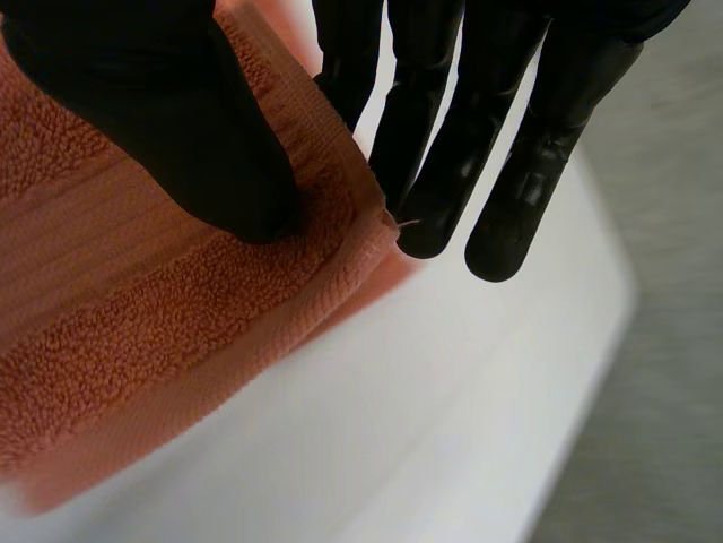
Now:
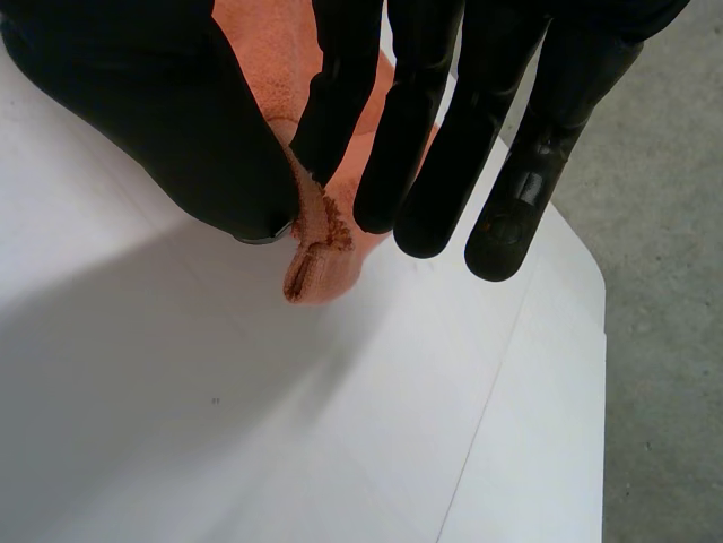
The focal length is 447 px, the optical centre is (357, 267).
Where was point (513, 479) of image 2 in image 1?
[458, 460]
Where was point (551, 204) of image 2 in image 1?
[598, 217]
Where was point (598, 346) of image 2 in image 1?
[591, 366]
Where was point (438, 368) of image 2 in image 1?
[420, 352]
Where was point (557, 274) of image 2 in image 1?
[574, 289]
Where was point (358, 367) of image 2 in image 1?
[346, 336]
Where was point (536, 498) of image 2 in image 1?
[474, 480]
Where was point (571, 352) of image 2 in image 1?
[559, 366]
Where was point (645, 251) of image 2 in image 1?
[678, 287]
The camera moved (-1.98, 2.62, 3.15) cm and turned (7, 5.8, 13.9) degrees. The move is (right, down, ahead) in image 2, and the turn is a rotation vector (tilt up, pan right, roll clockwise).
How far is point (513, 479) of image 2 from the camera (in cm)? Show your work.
In image 1: (458, 460)
Lens distortion: small
With the camera's turn undone = (458, 460) rotated by (-7, -5.8, -13.9) degrees = (468, 496)
Parallax in x = 468 - 513 = -45 px
Pixels from centre = 468 - 357 = 111 px
Depth = (focal length * move right - pixels from centre * move ahead) / parallax = (447 * (-1.98) - 111 * 3.15) / (-45) = (-885.06 - 349.65) / (-45) = -1234.71 / (-45) = 27.4 cm
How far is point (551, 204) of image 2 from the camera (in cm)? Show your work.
In image 1: (598, 217)
Lens distortion: small
With the camera's turn undone = (598, 217) rotated by (-7, -5.8, -13.9) degrees = (529, 225)
Parallax in x = 529 - 551 = -22 px
Pixels from centre = 529 - 357 = 172 px
Depth = (focal length * move right - pixels from centre * move ahead) / parallax = (447 * (-1.98) - 172 * 3.15) / (-22) = (-885.06 - 541.8) / (-22) = -1426.86 / (-22) = 64.9 cm
